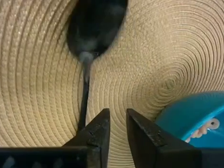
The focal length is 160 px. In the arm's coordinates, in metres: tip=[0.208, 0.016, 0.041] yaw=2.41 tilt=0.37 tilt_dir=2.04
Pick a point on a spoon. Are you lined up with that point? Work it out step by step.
Spoon: at (93, 28)
Going straight down, the gripper lands at: (97, 86)
Error right in the picture: about -0.004 m
Error up in the picture: about 0.053 m
Picture right, in the arm's axes = (cos(yaw), sin(yaw)) = (cos(2.41), sin(2.41)) = (-0.744, 0.668)
Picture up, in the arm's axes = (-sin(yaw), cos(yaw)) = (-0.668, -0.744)
Move = error right * picture right + error up * picture up = -0.004 * (-0.744, 0.668) + 0.053 * (-0.668, -0.744) = (-0.032, -0.042) m
Target = tip + move = (0.208, 0.016) + (-0.032, -0.042) = (0.176, -0.026) m
Distance to move = sqrt((-0.032)^2 + (-0.042)^2) = 0.053 m
Lined up (within 0.02 m)? 0.053 >= 0.02, so no
